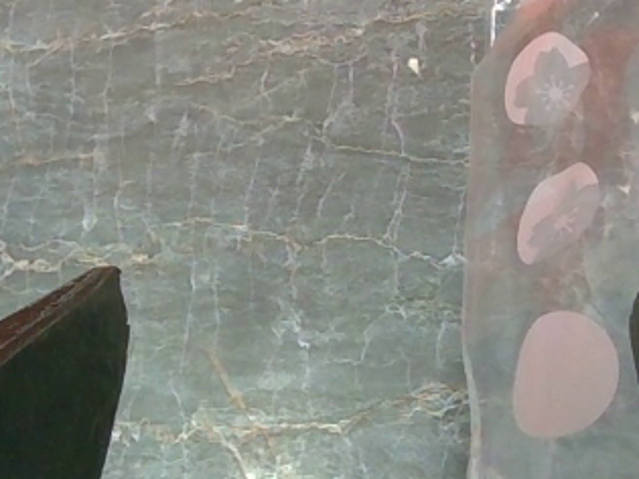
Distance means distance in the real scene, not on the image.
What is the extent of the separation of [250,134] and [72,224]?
0.219 ft

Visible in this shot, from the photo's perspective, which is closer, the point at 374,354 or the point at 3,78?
the point at 374,354

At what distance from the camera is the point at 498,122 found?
8.87 inches

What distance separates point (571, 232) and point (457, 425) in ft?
0.261

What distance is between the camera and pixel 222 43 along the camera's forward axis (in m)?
0.308

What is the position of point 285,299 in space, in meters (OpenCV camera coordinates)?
(-0.010, 0.018, 0.270)

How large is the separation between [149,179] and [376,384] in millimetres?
105

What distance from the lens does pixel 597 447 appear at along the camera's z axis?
0.164 meters

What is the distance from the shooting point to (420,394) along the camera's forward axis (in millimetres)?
250

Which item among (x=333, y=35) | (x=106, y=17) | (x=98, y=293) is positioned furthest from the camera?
(x=106, y=17)

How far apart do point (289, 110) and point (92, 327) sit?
16.9 centimetres

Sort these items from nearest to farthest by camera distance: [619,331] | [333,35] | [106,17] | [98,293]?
1. [98,293]
2. [619,331]
3. [333,35]
4. [106,17]

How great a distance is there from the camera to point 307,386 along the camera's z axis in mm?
259

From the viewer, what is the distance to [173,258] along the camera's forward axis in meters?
0.285

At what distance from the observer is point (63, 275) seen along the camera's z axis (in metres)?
0.294

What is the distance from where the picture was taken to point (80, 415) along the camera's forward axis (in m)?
0.129

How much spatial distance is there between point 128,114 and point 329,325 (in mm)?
107

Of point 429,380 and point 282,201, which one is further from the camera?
point 282,201

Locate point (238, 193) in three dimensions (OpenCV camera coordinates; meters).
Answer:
(-0.026, -0.015, 0.286)

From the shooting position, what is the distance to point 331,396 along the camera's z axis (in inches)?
10.10

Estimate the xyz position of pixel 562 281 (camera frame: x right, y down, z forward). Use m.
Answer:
(0.051, 0.009, 0.182)

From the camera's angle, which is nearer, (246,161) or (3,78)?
(246,161)
